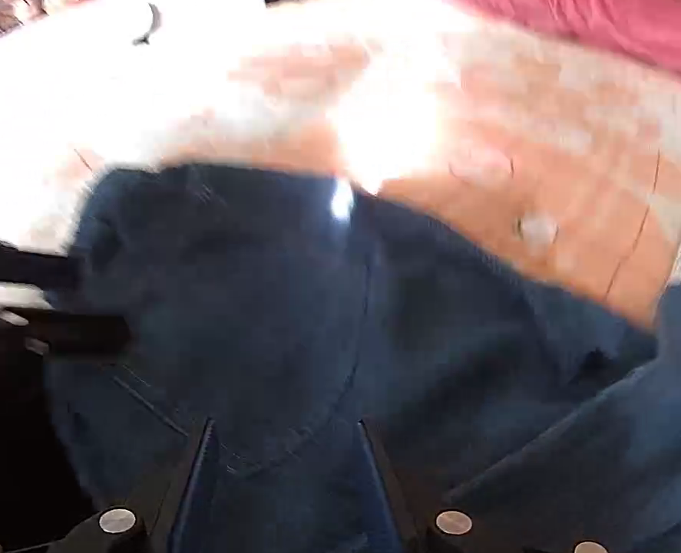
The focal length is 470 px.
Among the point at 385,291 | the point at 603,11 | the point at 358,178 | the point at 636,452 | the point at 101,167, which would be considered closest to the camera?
the point at 636,452

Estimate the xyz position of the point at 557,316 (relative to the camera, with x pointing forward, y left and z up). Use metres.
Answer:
(0.174, -0.087, -0.014)

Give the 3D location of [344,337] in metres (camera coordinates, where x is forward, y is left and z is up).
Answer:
(0.180, -0.002, -0.023)

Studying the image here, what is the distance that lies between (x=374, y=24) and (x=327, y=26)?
0.241 feet

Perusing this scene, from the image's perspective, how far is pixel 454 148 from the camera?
1.112 ft

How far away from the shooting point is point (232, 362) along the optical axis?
176mm

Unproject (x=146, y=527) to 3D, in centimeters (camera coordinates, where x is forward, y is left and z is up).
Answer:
(6.7, 3.2, -4.3)

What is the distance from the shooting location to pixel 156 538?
6.5cm

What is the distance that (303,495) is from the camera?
0.140 m

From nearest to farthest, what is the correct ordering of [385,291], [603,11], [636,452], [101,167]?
[636,452]
[385,291]
[101,167]
[603,11]

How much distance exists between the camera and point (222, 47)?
2.027 ft

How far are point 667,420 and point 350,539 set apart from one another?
0.125 meters

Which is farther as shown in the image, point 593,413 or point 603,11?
point 603,11

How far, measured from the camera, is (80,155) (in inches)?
15.09

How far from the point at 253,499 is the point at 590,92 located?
0.523 metres

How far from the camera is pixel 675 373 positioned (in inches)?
5.96

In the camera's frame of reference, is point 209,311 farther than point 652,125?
No

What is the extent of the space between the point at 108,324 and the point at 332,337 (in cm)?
8.4

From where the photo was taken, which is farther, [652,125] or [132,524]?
[652,125]

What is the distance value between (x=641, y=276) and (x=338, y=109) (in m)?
0.286

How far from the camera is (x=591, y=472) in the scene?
0.137 metres

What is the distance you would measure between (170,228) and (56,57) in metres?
1.283

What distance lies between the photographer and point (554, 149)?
13.33 inches
